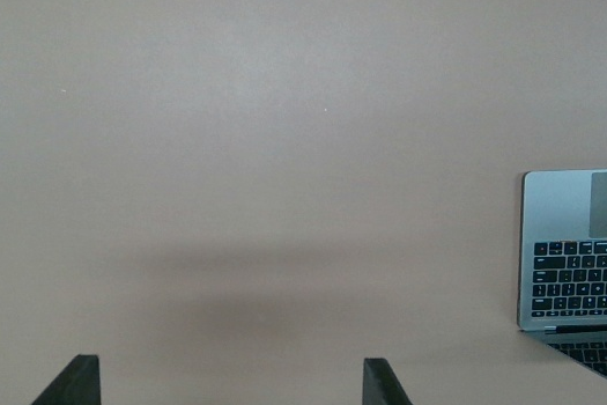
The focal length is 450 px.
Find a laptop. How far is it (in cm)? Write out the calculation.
Location: (570, 215)
Edge pixels: (572, 170), (572, 358)
Apparent size = 358 - 170 = 188 px
Real size: about 22.8 cm
Depth = focal length * real size / apparent size = 450 * 22.8 / 188 = 54.6 cm
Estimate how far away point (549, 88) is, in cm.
55.3
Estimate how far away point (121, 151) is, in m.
0.567
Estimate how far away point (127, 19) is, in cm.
54.8
